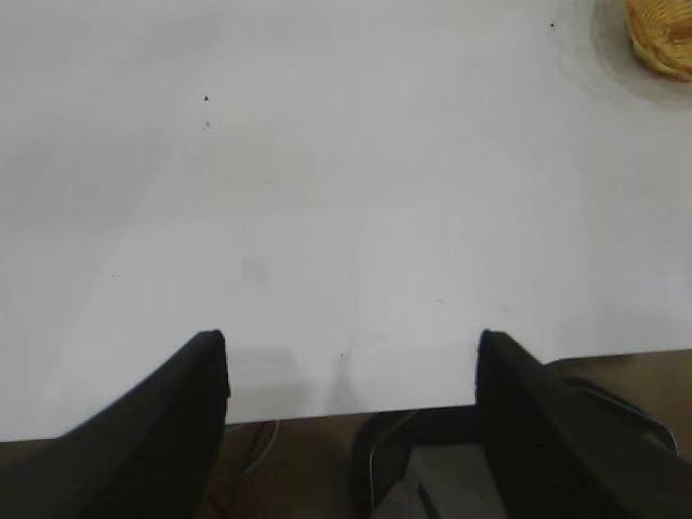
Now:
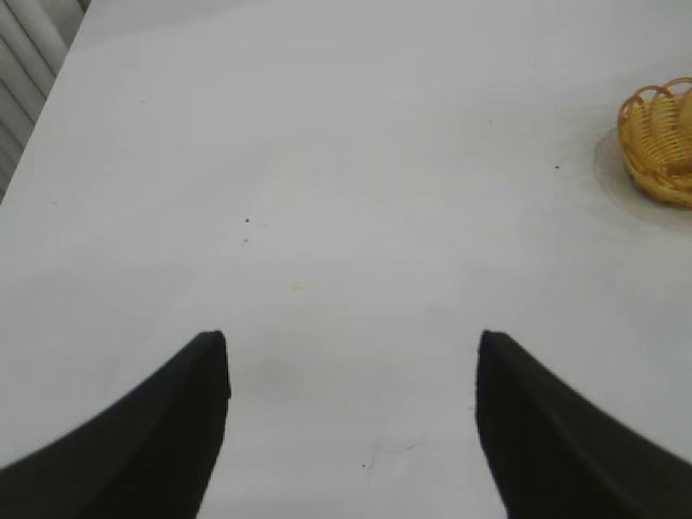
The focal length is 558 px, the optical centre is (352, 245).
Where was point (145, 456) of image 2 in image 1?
on the gripper
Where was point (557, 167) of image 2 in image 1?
[552, 24]
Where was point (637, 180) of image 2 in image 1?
[636, 47]
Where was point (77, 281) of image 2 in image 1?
[28, 175]
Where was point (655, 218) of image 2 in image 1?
[647, 93]
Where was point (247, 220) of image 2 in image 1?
[205, 98]
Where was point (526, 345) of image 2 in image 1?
[497, 239]
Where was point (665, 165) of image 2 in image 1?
[669, 26]
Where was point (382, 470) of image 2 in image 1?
[356, 362]
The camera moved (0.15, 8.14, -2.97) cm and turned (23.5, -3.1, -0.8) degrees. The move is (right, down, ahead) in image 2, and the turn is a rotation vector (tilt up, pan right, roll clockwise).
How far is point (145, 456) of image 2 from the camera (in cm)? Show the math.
Same point in image 1: it moves with the camera, so can't triangulate
Depth ≈ 7.8 cm
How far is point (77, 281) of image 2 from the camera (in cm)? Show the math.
Same point in image 1: (28, 175)
Lens distortion: small
Without the rotation = (28, 175) rotated by (-23.5, 3.1, 0.8) degrees = (57, 403)
Shift in y = 403 - 281 = 122 px
Pixels from centre = 403 - 245 = 158 px
Depth = (focal length × move down - pixels from centre × move ahead) / shift = (558 × 8.14 - 158 × (-2.97)) / 122 = (4542.12 - (-469.26)) / 122 = 5011.38 / 122 = 41.1 cm
